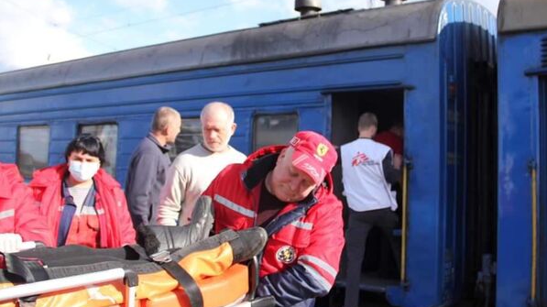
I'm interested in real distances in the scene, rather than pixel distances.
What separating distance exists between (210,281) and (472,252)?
4.02 m

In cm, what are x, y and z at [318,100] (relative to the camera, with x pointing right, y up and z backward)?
(41, 49, -555)

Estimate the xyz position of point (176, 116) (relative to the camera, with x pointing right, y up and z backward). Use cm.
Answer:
(-73, 28, -459)

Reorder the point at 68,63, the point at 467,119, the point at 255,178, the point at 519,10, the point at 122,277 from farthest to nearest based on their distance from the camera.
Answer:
the point at 68,63 → the point at 467,119 → the point at 519,10 → the point at 255,178 → the point at 122,277

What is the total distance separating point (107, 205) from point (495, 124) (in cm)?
390

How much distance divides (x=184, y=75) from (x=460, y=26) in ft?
10.1

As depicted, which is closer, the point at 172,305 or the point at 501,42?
the point at 172,305

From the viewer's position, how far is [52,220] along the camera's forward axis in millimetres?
3279

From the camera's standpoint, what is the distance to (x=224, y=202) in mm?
2489

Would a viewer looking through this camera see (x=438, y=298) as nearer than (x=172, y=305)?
No

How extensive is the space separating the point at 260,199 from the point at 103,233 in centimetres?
127

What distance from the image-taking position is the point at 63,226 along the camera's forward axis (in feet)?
10.9

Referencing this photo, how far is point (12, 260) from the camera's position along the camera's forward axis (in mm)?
1754

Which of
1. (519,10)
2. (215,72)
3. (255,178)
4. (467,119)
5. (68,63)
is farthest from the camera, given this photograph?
(68,63)

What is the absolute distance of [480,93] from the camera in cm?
561

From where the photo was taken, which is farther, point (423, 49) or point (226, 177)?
point (423, 49)

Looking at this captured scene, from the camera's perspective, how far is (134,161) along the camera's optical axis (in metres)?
4.49

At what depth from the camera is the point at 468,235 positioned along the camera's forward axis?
17.7 ft

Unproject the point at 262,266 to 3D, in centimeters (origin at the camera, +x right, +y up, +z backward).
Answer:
(-4, -43, -230)

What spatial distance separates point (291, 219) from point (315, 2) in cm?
462

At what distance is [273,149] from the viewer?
2.55 meters

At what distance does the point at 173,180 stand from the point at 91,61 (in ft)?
17.7

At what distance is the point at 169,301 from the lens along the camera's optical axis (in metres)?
1.88
